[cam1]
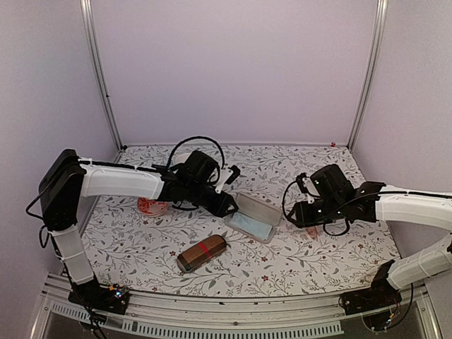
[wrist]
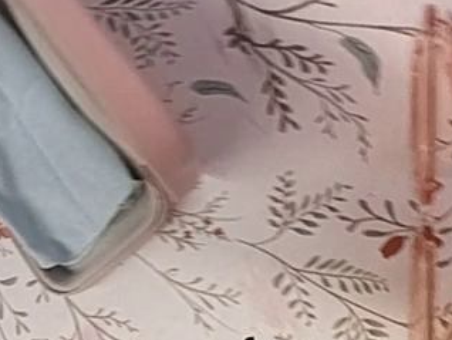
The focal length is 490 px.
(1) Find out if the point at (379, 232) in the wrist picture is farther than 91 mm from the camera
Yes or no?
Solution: Yes
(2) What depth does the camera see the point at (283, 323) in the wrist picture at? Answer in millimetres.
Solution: ~193 mm
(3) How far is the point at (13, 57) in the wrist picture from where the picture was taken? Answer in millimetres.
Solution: ~212 mm
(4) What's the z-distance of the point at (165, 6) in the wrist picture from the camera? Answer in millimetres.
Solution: ~212 mm
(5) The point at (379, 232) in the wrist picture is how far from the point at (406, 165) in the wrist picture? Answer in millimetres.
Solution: ~29 mm
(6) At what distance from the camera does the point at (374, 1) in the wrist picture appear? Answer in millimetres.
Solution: ~197 mm
